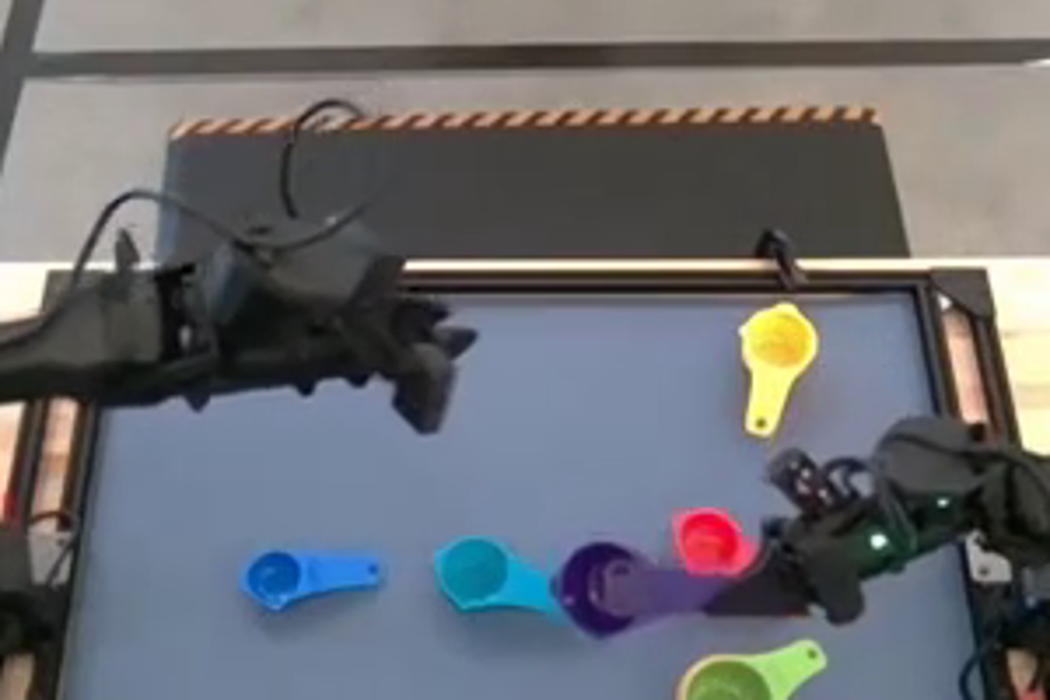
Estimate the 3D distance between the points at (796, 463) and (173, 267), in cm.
44.9
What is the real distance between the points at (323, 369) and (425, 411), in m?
0.077
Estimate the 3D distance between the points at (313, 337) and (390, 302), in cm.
10.1
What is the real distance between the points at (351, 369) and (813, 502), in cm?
34.6
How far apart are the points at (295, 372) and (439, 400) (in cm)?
9.7
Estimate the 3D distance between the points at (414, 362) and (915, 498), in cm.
35.2
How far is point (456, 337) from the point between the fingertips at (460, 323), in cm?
3.3
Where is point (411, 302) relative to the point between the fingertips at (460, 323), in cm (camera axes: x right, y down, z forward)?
-3.6, -1.4, -1.6
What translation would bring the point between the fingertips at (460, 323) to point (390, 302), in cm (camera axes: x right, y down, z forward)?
-5.1, -1.3, -2.6
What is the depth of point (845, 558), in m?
0.742
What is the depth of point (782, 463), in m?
0.816
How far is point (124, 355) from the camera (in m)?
0.666
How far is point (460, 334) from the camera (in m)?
0.822
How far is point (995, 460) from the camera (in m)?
0.733
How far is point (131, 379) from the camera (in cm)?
67.1
